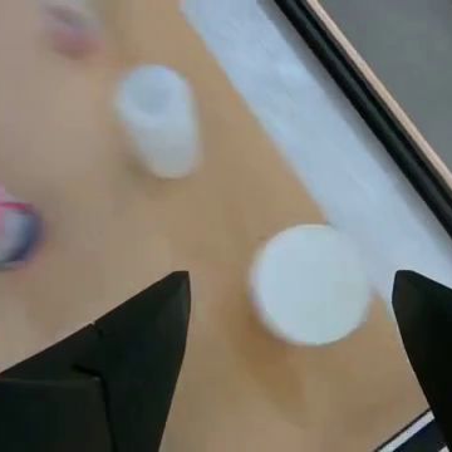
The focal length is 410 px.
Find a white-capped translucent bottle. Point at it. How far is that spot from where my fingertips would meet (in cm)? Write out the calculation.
Where the fingertips would meet: at (303, 294), depth ~ 10.9 cm
White-capped translucent bottle: at (156, 107), depth ~ 17.2 cm
Ahead = object depth - fingertip depth = 17.2 - 10.9 = 6.3 cm
Right of the fingertips ~ -5.6 cm
Down from the fingertips ~ -6.8 cm
Straight-line distance = sqrt(ahead**2 + right**2 + down**2) = sqrt(6.3**2 + (-5.6)**2 + (-6.8)**2) = 10.8 cm
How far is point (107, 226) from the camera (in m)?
0.22
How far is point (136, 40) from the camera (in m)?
0.25
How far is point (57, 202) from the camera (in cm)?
22.1
